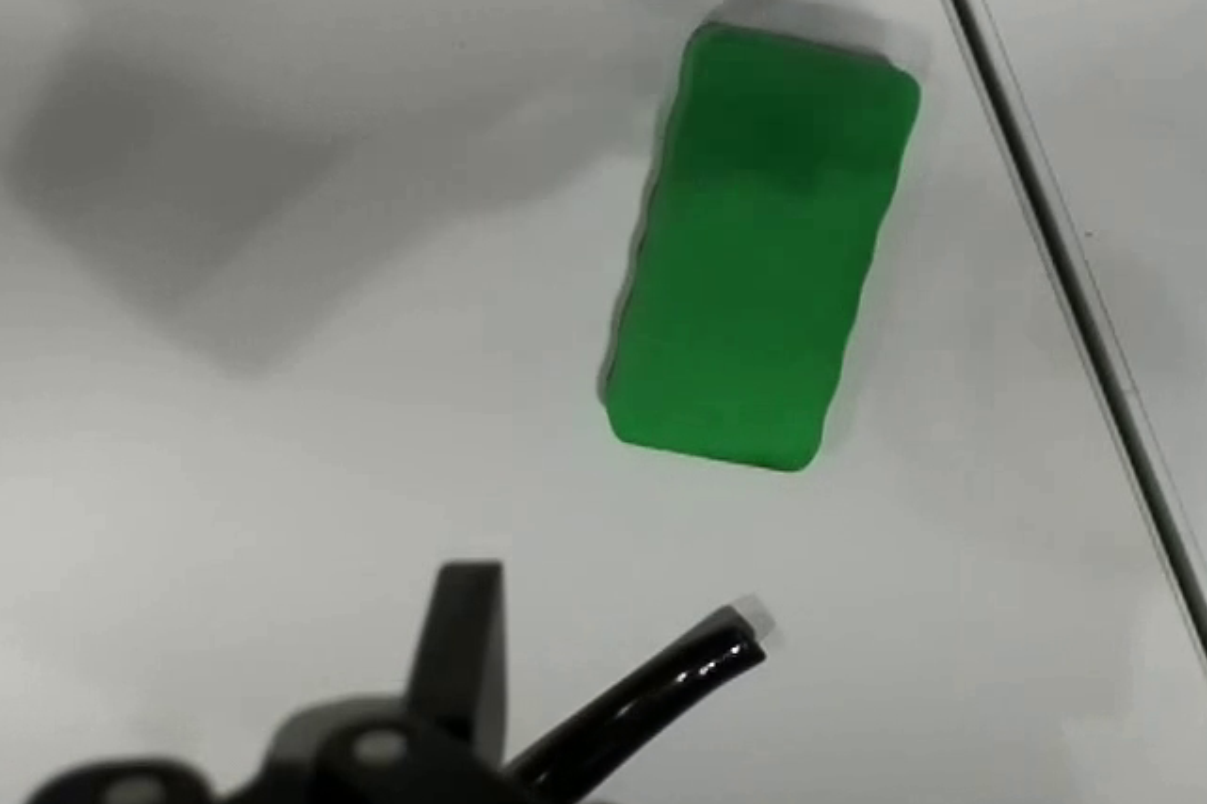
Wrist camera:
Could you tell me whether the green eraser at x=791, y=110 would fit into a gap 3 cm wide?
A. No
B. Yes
A.
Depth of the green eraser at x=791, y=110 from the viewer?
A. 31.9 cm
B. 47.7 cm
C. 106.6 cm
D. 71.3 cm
A.
